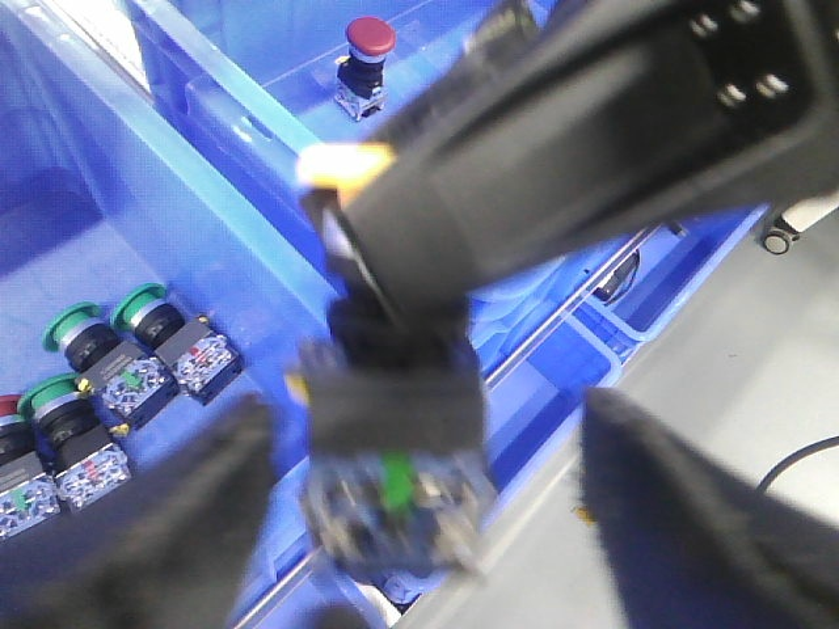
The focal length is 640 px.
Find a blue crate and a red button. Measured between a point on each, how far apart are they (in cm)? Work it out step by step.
Blue crate: pixel (677, 262), depth ≈ 118.2 cm
Red button: pixel (371, 36), depth ≈ 49.7 cm
Gap in the image plane ≈ 52.9 cm
Depth gap = 118.2 − 49.7 = 68.5 cm
Distance = √(gap in the image plane² + depth gap²) = √(52.9² + 68.5²) = 86.5 cm
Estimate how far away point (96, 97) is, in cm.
31.6
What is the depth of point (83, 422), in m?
0.36
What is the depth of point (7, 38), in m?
0.35
